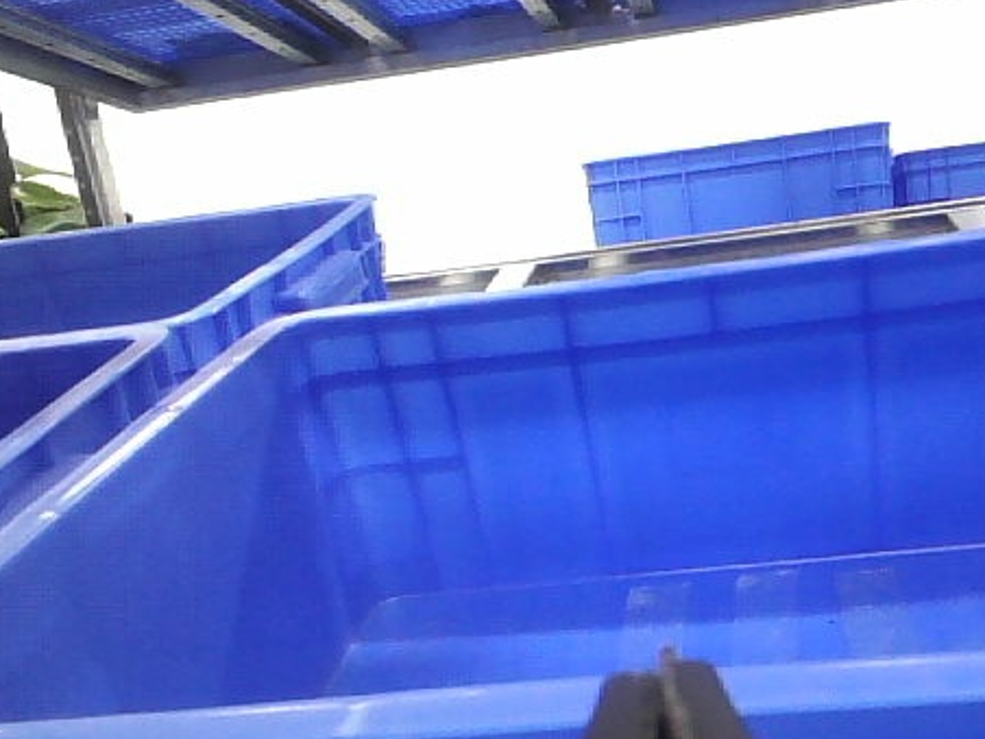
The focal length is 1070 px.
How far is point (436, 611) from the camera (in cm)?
55.9
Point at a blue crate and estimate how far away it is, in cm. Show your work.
Pixel: (824, 173)
Opposite edges: (592, 205), (890, 164)
Size in pixels = √((890 − 592)² + (205 − 164)²) = 301 px
Physical size ≈ 42.6 cm
Depth = focal length × physical size / size in pixels = 1070 × 42.6 / 301 = 151.4 cm
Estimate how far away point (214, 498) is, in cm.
43.1
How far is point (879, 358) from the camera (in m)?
0.502
